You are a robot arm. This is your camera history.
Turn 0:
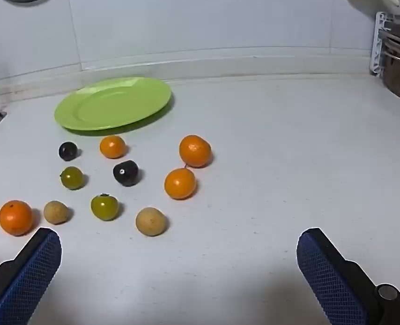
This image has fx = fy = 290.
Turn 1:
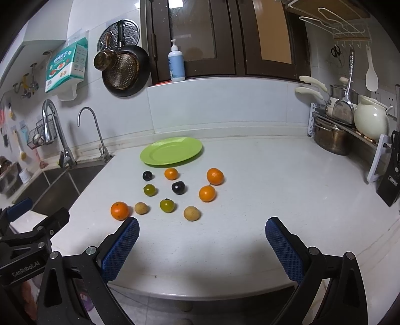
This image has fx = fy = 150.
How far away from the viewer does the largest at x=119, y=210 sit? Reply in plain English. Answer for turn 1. The camera's distance to the largest at x=119, y=210 comes out to 0.274 m.
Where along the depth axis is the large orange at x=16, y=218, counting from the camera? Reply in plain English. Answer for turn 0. From the look of it, the large orange at x=16, y=218 is 0.258 m from the camera.
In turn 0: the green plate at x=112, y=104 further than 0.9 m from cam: No.
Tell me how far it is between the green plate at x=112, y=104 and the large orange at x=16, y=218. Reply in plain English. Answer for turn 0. In the real scene, the green plate at x=112, y=104 and the large orange at x=16, y=218 are separated by 0.318 m, point to point.
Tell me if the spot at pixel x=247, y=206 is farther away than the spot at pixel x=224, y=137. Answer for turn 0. No.
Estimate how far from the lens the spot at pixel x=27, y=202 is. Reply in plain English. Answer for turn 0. The range from the camera to the spot at pixel x=27, y=202 is 0.317 m.
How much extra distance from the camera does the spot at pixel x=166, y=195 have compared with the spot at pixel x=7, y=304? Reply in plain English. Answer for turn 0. The extra depth of the spot at pixel x=166, y=195 over the spot at pixel x=7, y=304 is 0.266 m.
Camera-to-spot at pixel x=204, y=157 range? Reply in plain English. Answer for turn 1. The spot at pixel x=204, y=157 sits 0.498 m from the camera.
